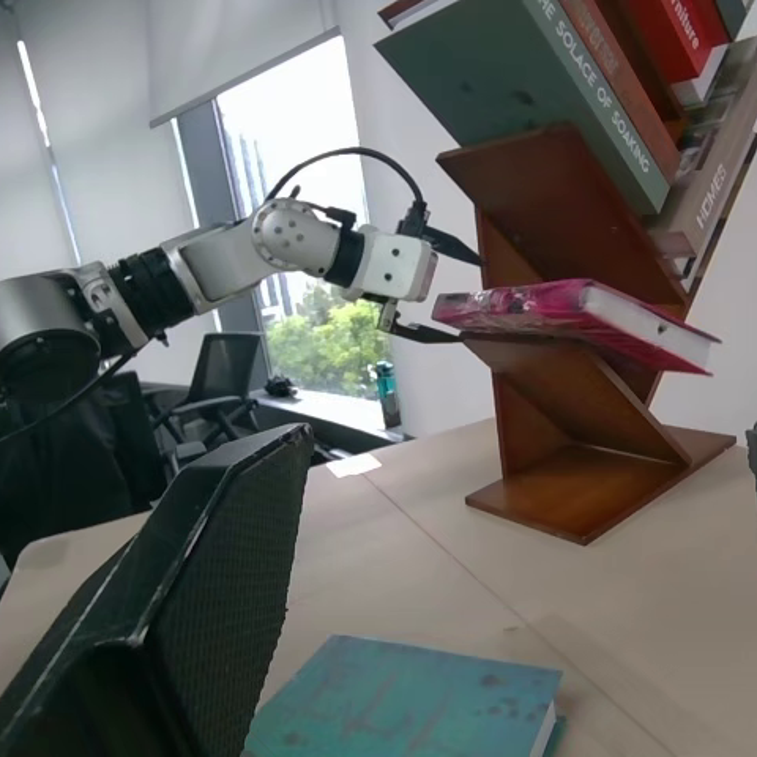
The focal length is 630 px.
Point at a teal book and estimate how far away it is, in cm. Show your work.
Position in the image: (368, 697)
Edge pixels: (275, 696), (554, 696)
Span in pixels = 554 - 275 = 279 px
True span ~ 16.4 cm
Distance from the camera = focal length * true span / span in pixels = 630 * 16.4 / 279 = 37.0 cm
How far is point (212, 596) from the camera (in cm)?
6.6
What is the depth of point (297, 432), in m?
0.097
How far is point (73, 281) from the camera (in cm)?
42.3
